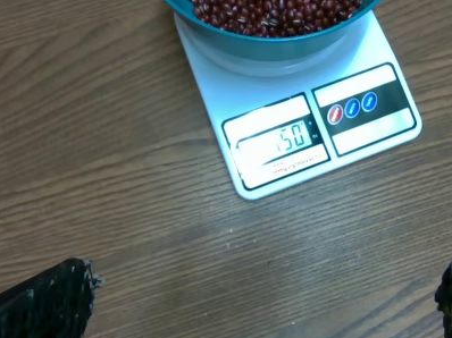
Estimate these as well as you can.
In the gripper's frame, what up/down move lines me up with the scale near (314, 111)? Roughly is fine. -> Go 1 in down.
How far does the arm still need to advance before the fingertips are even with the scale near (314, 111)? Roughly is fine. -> 8 in along the approach axis.
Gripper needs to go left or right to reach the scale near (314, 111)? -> Easy: right.
